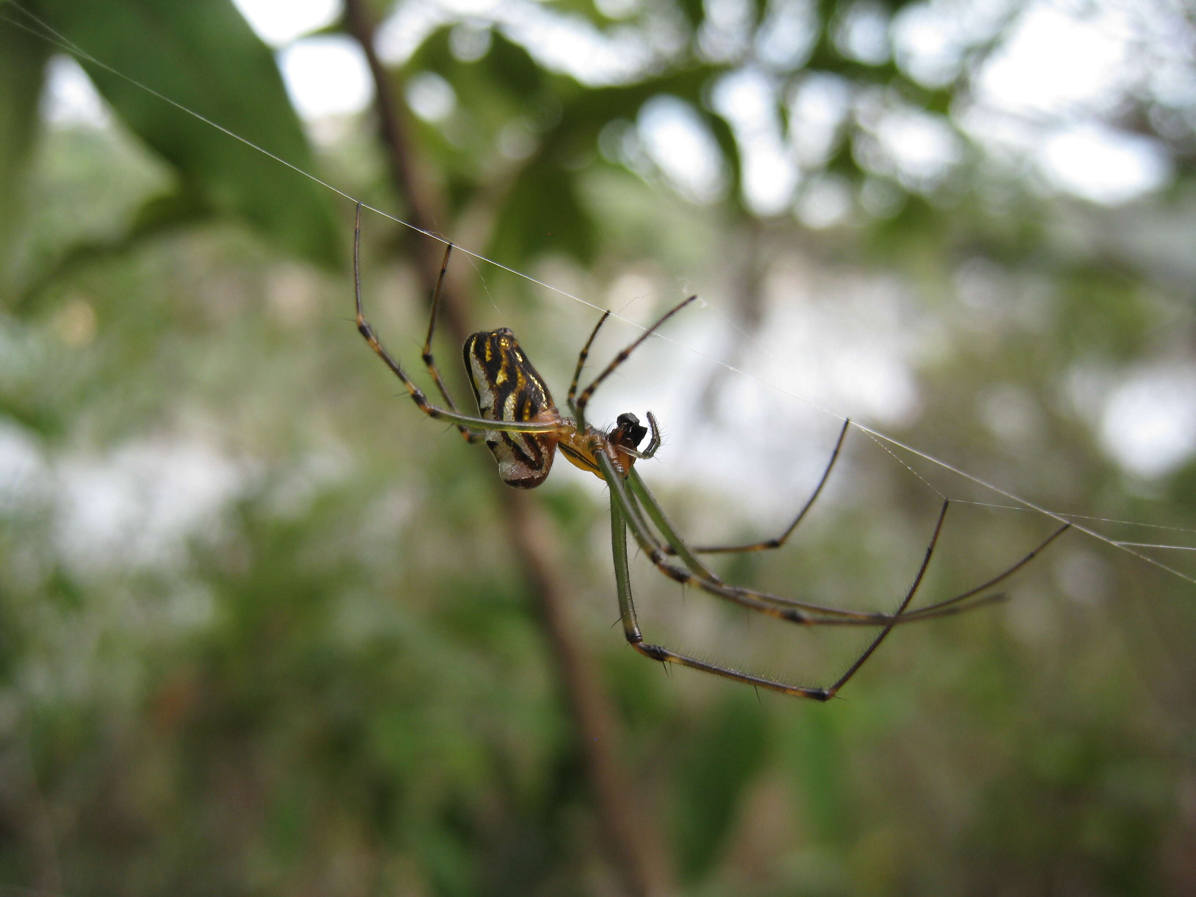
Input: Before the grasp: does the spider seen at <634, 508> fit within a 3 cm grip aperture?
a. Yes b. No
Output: a
